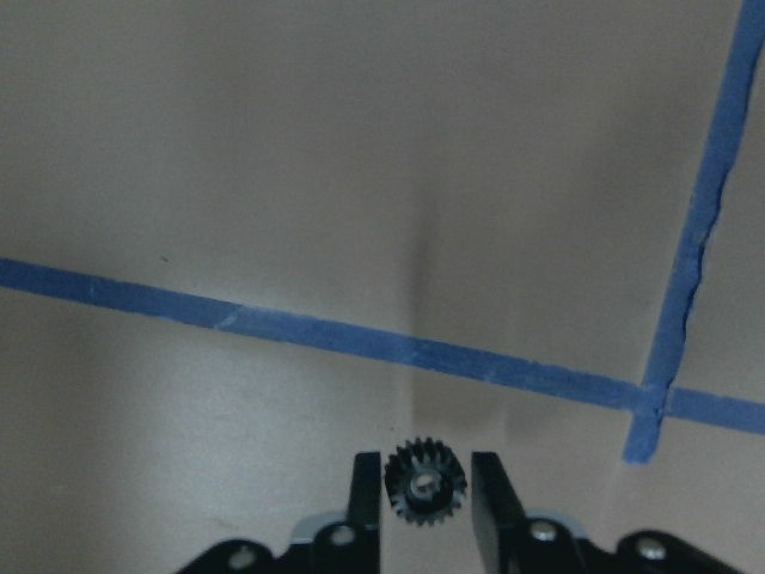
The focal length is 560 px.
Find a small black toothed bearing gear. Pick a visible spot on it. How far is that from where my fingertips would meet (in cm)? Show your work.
Where the fingertips would meet: at (425, 487), depth ≈ 16.0 cm
Small black toothed bearing gear: at (426, 483), depth ≈ 15.5 cm
Forward = object depth - fingertip depth = 15.5 - 16.0 = -0.5 cm
Right of the fingertips ≈ 0.0 cm
Down from the fingertips ≈ -0.3 cm
Distance = √(forward² + right² + down²) = √((-0.5)² + 0.0² + (-0.3)²) = 0.6 cm
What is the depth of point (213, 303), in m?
0.184
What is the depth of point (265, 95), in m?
0.173
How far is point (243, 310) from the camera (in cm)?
18.3
